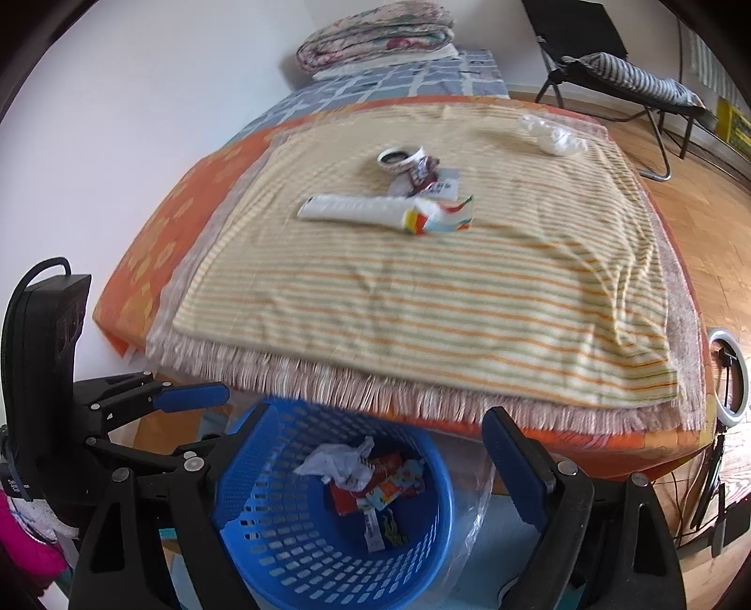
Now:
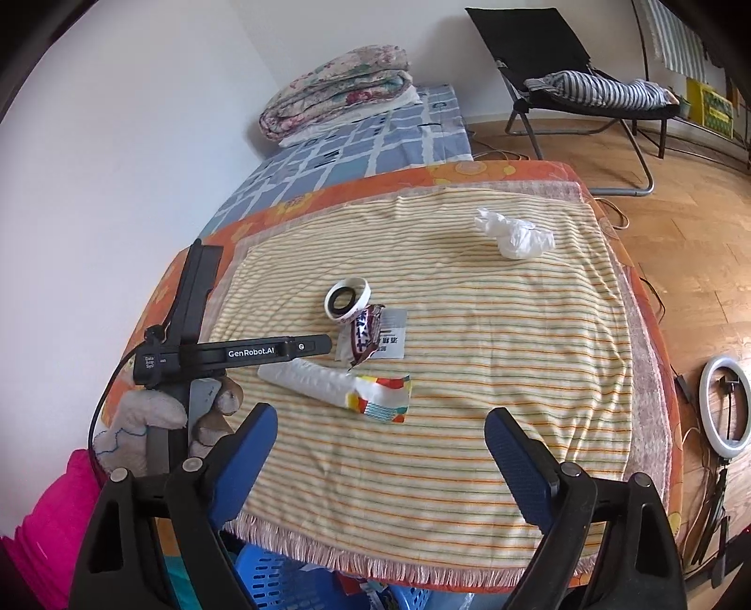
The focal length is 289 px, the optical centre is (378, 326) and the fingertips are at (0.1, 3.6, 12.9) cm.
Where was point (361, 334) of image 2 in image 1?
[419, 172]
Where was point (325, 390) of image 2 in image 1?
[381, 210]
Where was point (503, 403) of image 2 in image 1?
[553, 242]
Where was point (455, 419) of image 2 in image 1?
[512, 245]
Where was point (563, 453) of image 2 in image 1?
[614, 287]
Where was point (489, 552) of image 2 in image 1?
[560, 379]
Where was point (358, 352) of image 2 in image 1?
[417, 183]
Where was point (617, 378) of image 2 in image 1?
[646, 250]
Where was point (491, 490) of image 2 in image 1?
[554, 312]
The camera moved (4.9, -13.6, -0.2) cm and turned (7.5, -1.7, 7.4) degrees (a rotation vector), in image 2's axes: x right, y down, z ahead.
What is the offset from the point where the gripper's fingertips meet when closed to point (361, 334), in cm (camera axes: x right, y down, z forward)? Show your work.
Same point in image 1: (419, 172)
Lens distortion: too large to triangulate
Depth by eye ~ 28.8 cm
Right of the camera = (x - centre x) * depth / focal length = (361 - 378) * 28.8 / 289 = -1.7 cm
Down from the camera = (y - centre y) * depth / focal length = (334 - 326) * 28.8 / 289 = 0.8 cm
Offset = (right, down, depth) - fingertips = (-1.7, 0.8, 28.8) - (0.1, 3.6, 12.9) = (-1.8, -2.8, 15.9) cm
Between the fingers? no
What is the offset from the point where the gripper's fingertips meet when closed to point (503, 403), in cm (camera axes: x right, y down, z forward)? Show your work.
Same point in image 1: (553, 242)
Lens distortion: too large to triangulate
Depth by eye ~ 22.6 cm
Right of the camera ~ 10.8 cm
Down from the camera ~ 6.7 cm
Offset = (right, down, depth) - fingertips = (10.8, 6.7, 22.6) - (0.1, 3.6, 12.9) = (10.7, 3.1, 9.7) cm
Between the fingers? no
